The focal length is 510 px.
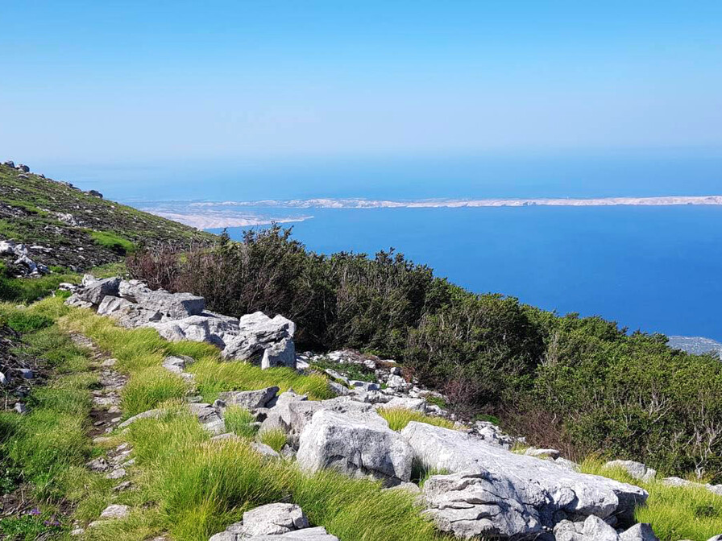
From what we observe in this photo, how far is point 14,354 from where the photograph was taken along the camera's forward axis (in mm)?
9495

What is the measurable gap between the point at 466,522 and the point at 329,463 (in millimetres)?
1483

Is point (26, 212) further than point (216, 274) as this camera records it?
Yes

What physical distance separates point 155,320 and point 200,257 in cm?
436

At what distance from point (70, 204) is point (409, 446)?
4907 cm

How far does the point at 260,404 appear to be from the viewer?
7729mm

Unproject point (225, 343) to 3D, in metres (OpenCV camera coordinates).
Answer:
(-3.20, 1.73, 12.11)

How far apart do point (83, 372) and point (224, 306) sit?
284 inches

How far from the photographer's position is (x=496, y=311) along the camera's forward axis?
18.3 meters

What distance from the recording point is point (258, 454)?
499 cm

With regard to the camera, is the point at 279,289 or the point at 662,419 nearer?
the point at 662,419

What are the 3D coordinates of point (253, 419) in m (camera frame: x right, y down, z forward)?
(-1.44, 2.00, 6.86)

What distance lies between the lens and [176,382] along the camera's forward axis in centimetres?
833

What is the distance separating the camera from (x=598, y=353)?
17039 millimetres

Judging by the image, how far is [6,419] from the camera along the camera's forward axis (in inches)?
248

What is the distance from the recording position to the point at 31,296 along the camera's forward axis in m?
16.6

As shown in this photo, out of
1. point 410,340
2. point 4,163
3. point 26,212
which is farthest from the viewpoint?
point 4,163

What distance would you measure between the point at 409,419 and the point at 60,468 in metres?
4.59

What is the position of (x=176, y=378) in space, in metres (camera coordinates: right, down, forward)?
(-3.05, 1.79, 8.47)

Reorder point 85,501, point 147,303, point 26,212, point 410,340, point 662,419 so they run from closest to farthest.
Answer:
point 85,501, point 662,419, point 147,303, point 410,340, point 26,212

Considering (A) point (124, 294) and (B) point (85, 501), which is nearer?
(B) point (85, 501)

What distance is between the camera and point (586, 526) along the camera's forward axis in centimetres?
515

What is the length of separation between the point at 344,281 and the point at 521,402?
319 inches
